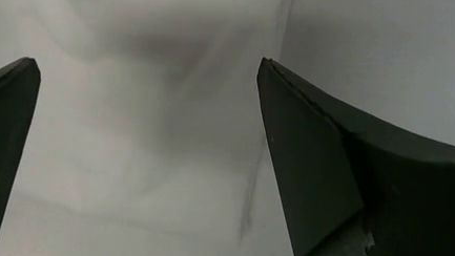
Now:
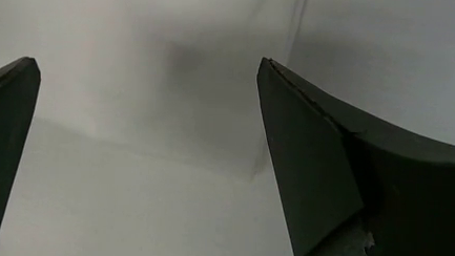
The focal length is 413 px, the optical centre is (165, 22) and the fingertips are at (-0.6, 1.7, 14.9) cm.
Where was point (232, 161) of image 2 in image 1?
[218, 225]
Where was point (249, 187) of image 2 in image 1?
[237, 248]
